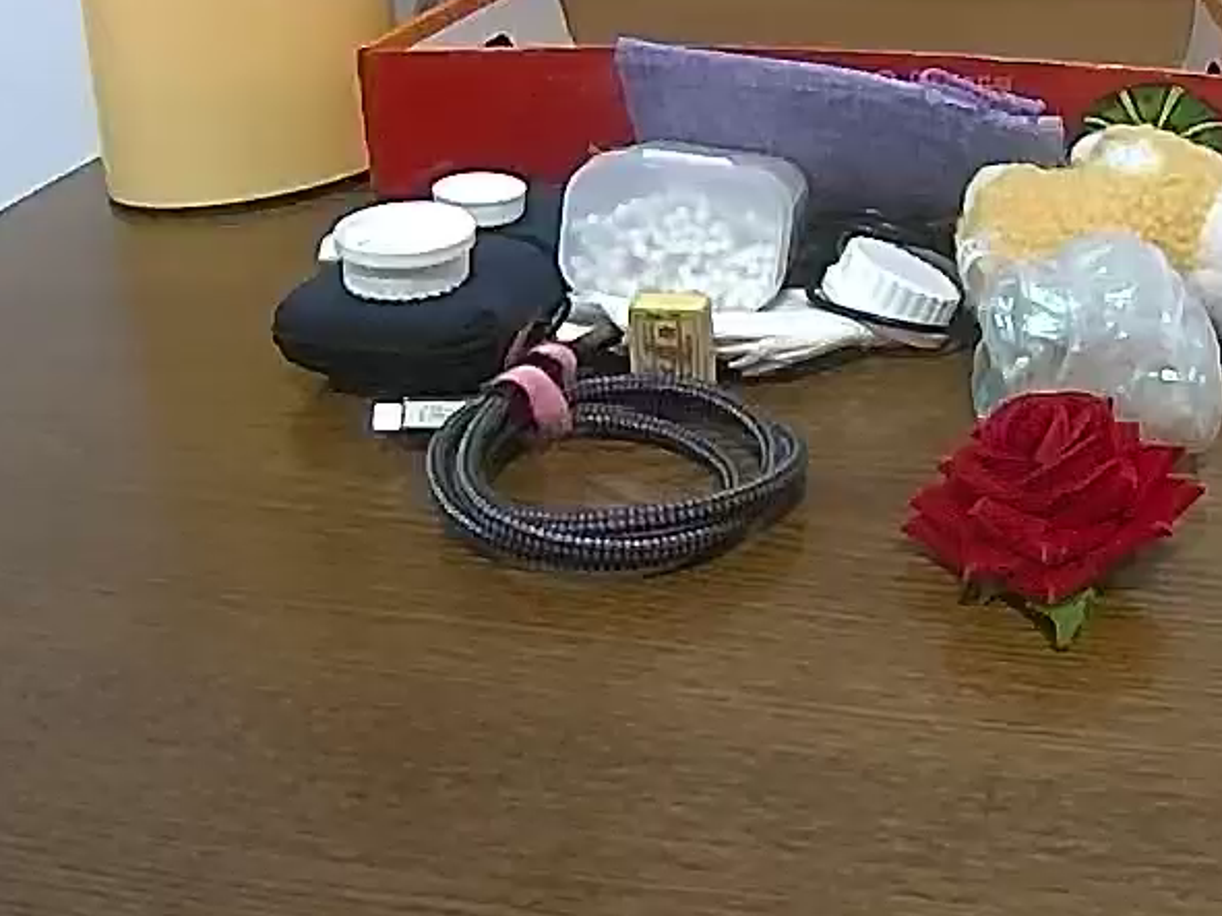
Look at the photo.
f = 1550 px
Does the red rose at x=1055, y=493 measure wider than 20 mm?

yes

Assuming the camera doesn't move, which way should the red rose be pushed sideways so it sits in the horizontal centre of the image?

left

